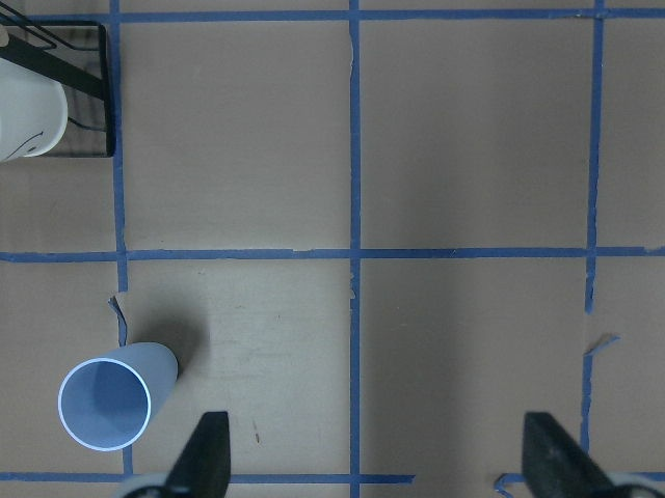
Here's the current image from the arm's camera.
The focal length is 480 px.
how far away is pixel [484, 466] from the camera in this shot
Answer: 0.501 m
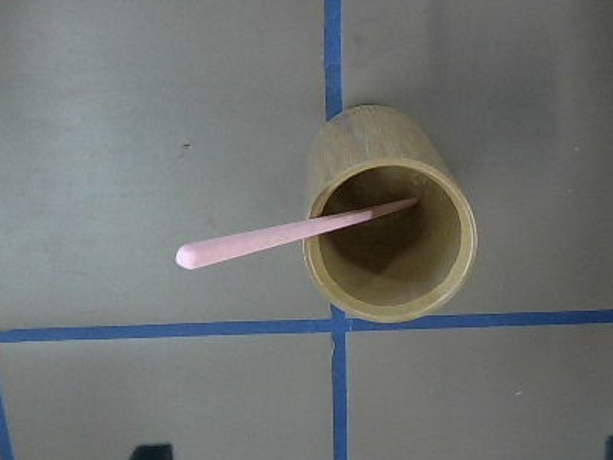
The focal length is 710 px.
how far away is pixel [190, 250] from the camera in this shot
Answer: 0.236 m
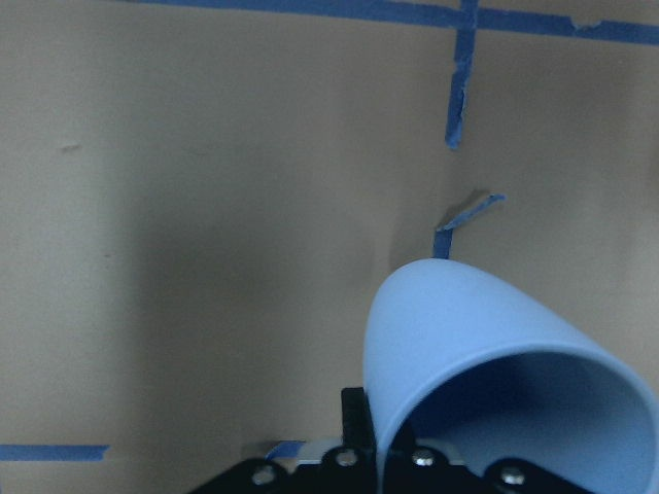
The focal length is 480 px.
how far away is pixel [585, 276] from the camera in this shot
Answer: 0.269 m
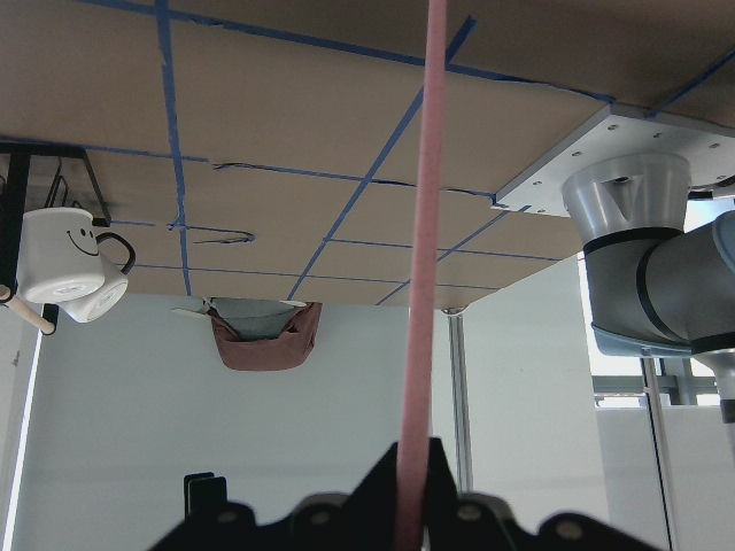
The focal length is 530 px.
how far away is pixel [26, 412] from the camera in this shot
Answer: 2.119 m
